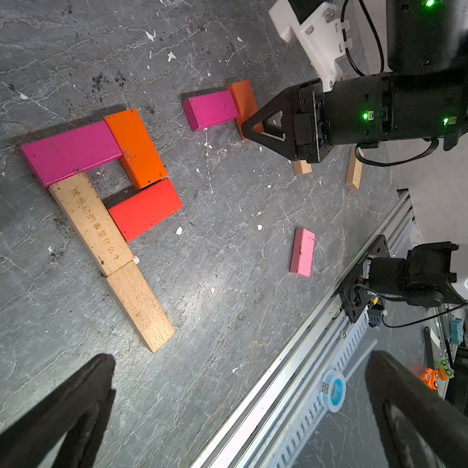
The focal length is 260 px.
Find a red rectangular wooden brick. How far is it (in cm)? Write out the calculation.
Pixel: (139, 211)
Opposite edges: (117, 226), (175, 192)
Span in the image = sqrt((175 - 117)**2 + (226 - 192)**2) = 67 px
Real span ~ 5.7 cm
Depth = focal length * real span / span in the image = 260 * 5.7 / 67 = 22.1 cm
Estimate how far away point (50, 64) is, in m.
0.198
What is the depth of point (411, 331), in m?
0.624
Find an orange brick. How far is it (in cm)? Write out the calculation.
Pixel: (142, 164)
Opposite edges: (122, 153), (150, 139)
Span in the image = sqrt((150 - 122)**2 + (153 - 139)**2) = 31 px
Real span ~ 2.7 cm
Depth = focal length * real span / span in the image = 260 * 2.7 / 31 = 22.6 cm
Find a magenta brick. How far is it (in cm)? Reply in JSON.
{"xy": [64, 155], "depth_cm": 18.8}
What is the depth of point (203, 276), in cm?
27.3
